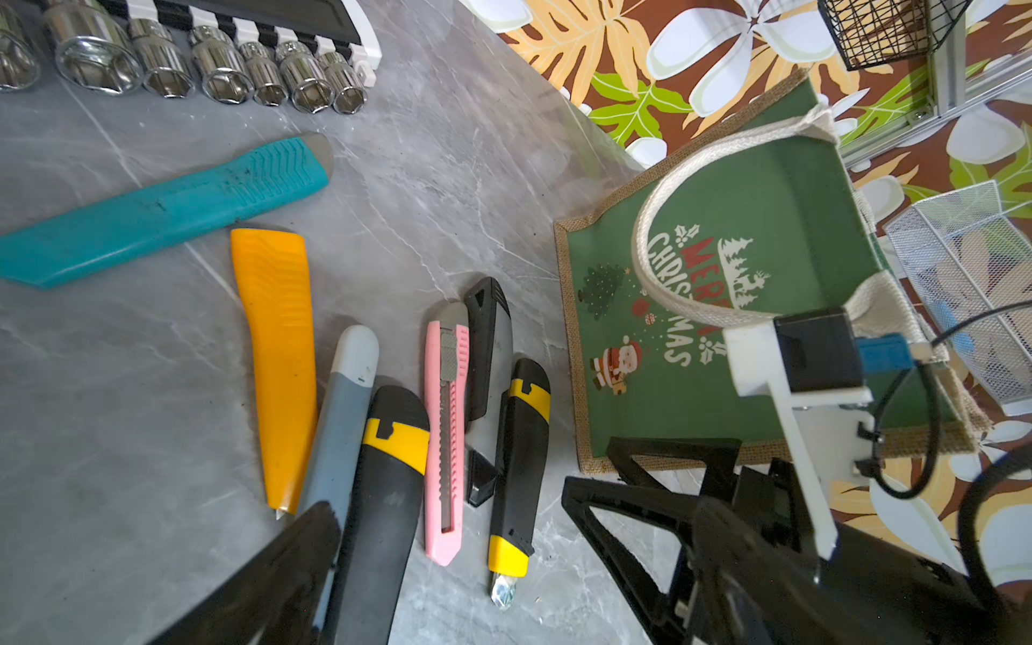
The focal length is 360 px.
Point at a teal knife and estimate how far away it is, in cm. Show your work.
Location: (159, 216)
Opposite edges: (156, 185), (176, 243)
Size in the image = √((176 − 156)² + (243 − 185)²) = 61 px
True size ≈ 2.8 cm
Depth = focal length × true size ÷ size in the image = 360 × 2.8 ÷ 61 = 16.5 cm
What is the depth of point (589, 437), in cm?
33.2
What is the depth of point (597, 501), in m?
0.180
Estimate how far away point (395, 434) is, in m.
0.209
